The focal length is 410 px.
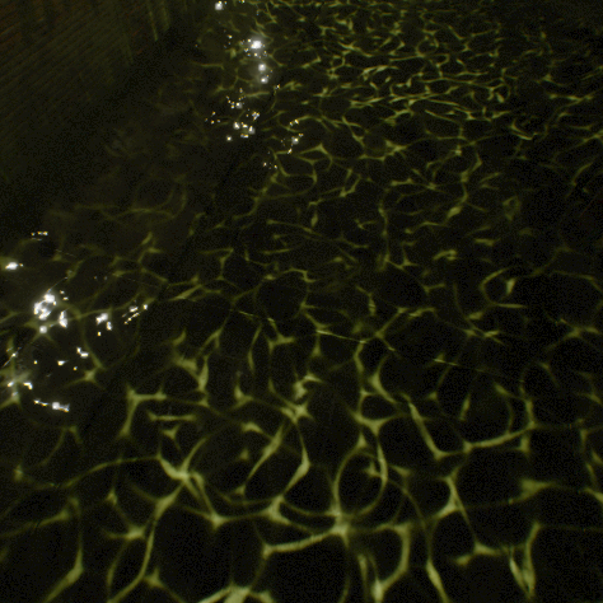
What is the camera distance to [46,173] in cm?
556

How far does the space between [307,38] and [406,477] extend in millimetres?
10078

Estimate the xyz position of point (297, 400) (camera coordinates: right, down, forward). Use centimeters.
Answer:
(-8, 114, 485)

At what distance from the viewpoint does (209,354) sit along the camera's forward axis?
5059mm

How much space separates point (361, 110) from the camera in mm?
8132

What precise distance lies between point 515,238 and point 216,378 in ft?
15.7

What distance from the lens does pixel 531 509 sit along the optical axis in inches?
167

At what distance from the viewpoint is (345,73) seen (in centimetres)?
930

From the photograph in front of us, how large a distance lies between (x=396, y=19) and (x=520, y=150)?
19.2ft

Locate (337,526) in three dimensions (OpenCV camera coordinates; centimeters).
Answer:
(34, 221, 421)

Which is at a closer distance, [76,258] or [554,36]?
[76,258]

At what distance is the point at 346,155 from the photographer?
7535 millimetres

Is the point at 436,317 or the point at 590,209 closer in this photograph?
the point at 436,317

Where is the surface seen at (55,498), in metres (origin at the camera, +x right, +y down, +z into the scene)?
(-2.50, 1.97, 4.01)

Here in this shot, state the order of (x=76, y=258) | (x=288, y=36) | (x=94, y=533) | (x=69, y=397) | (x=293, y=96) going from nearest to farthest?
(x=94, y=533), (x=69, y=397), (x=76, y=258), (x=293, y=96), (x=288, y=36)

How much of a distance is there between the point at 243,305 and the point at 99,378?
1.95 m

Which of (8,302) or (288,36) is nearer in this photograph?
(8,302)

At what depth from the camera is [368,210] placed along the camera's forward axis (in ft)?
22.2

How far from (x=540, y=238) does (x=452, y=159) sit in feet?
7.11

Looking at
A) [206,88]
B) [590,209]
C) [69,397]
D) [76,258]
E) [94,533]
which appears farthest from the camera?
[206,88]

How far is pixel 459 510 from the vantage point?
4335 mm

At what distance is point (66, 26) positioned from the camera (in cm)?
550

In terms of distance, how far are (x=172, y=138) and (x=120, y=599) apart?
6.51 meters
